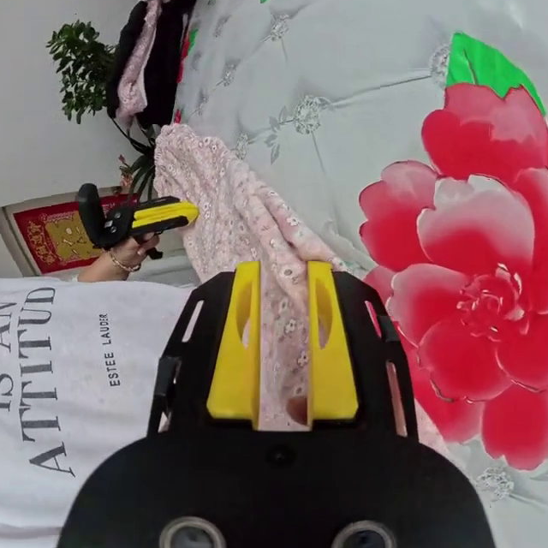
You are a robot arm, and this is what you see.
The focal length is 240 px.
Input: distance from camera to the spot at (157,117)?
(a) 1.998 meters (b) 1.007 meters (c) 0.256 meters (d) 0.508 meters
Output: (d)
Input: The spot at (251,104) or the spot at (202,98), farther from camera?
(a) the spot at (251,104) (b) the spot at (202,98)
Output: (b)
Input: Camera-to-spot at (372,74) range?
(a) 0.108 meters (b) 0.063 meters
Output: (a)
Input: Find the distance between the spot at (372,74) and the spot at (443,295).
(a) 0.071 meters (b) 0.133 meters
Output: (b)
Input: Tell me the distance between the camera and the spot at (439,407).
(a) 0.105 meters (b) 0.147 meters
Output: (a)
